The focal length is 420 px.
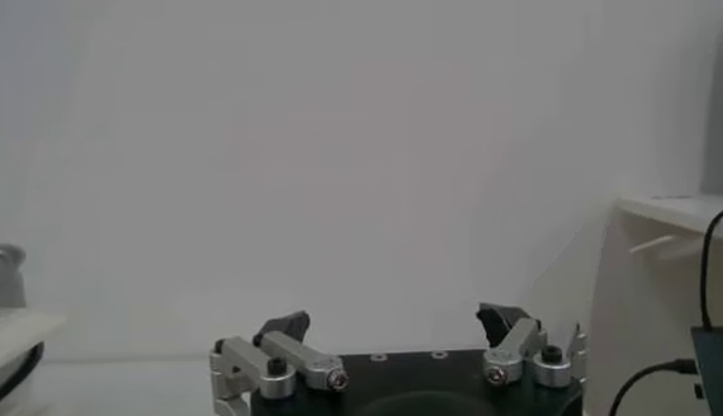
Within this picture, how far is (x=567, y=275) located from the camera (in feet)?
1.921

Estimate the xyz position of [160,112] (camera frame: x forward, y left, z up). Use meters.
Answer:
(0.559, 0.265, 0.126)

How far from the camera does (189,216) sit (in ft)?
1.905

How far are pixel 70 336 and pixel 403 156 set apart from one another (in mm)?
545

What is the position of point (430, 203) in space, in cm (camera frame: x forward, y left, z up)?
(57.4, -9.5, 0.6)

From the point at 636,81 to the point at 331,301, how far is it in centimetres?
50.9

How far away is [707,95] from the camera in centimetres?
54.3

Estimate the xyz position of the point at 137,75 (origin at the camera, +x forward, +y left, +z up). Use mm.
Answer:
(552, 291, 172)

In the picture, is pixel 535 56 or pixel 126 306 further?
pixel 126 306

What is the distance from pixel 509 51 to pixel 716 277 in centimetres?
36.6

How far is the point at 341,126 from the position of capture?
560 millimetres

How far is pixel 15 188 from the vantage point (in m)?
0.572

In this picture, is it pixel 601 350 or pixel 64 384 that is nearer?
pixel 64 384

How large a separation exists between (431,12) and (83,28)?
0.445m

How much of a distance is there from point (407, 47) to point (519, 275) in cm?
34.9

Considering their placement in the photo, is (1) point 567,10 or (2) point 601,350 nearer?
(1) point 567,10

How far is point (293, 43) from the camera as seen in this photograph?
0.545 m

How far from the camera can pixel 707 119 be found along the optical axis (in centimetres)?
54.7

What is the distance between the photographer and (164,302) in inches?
23.62

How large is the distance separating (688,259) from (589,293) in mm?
128

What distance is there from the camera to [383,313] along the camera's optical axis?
599 millimetres
